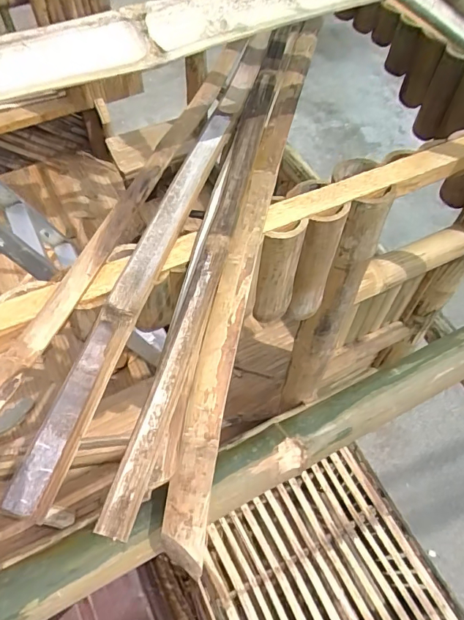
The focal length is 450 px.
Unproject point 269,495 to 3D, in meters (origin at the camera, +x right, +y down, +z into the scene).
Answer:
(0.116, 0.570, 1.370)

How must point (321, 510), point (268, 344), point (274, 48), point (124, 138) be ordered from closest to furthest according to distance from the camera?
point (274, 48)
point (321, 510)
point (268, 344)
point (124, 138)

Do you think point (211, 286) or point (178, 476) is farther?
point (211, 286)

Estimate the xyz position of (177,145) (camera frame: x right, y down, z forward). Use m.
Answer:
(-0.089, -0.267, 0.726)

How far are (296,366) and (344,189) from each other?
593mm

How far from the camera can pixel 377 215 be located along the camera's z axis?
70.6 centimetres

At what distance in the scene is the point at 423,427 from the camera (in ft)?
8.34

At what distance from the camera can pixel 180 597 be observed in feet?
6.08

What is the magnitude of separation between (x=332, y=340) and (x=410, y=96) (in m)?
0.61

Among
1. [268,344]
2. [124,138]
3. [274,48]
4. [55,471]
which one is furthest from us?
[124,138]

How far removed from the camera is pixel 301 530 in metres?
1.31

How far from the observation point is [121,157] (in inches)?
90.57

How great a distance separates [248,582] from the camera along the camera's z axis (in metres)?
1.26

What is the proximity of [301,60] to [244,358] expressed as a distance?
4.333 ft

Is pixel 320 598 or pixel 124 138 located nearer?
pixel 320 598

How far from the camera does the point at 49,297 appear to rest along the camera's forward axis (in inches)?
22.35

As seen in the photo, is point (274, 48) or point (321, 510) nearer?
point (274, 48)

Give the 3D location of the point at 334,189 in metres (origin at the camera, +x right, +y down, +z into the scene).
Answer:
(0.161, -0.189, 0.699)

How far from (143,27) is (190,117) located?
226 mm

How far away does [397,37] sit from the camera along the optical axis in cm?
103.0

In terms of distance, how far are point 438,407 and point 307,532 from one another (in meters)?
1.57

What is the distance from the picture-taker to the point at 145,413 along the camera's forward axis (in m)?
0.45

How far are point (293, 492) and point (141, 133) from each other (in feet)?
6.36
